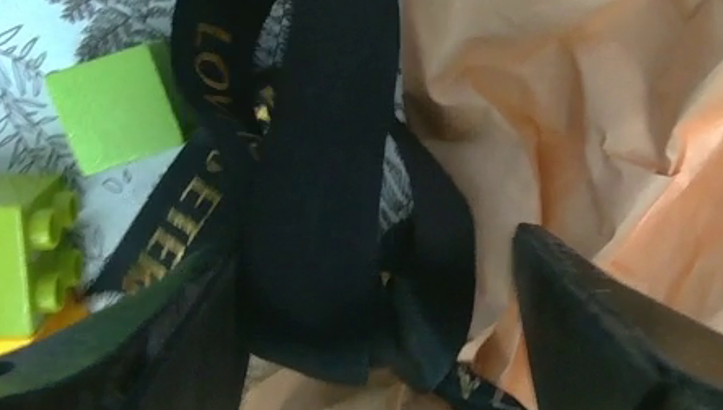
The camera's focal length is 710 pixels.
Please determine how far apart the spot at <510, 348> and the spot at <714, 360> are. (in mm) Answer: 101 mm
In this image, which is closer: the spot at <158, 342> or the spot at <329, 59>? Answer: the spot at <158, 342>
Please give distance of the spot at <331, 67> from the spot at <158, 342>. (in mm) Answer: 59 mm
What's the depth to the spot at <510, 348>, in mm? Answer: 177 mm
